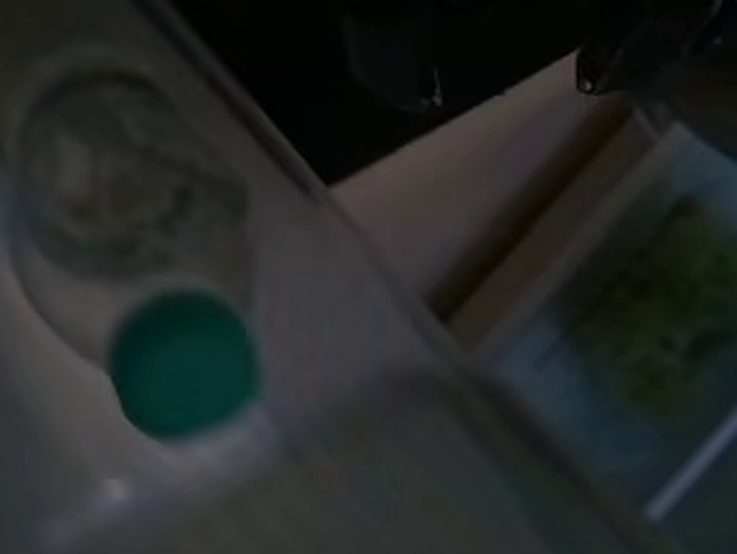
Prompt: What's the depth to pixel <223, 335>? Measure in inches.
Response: Roughly 8.9 in.

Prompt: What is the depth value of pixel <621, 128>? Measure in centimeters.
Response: About 84.4 cm from the camera.

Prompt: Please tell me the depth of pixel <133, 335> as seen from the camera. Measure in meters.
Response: I'd estimate 0.223 m.

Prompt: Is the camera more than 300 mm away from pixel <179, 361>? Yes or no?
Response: No

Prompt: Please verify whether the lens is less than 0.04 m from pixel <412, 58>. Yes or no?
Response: No

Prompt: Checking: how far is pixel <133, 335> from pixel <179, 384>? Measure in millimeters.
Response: About 14 mm.

